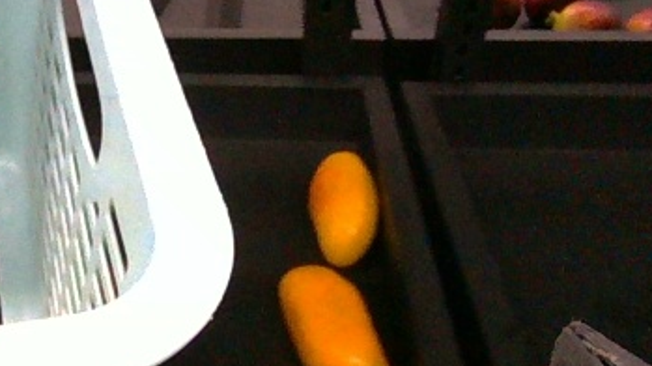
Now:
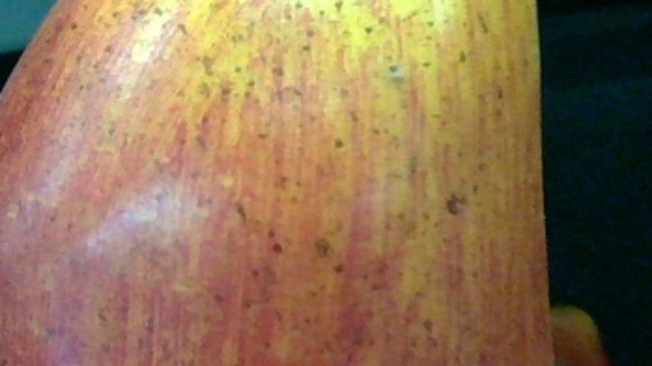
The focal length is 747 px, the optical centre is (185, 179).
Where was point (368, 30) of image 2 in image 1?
out of view
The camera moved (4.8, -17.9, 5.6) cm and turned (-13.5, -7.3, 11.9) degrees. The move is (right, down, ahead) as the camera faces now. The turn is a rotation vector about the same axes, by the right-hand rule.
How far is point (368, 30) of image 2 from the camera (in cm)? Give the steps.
Same point in image 1: out of view, so can't triangulate
Estimated depth ≈ 6.2 cm
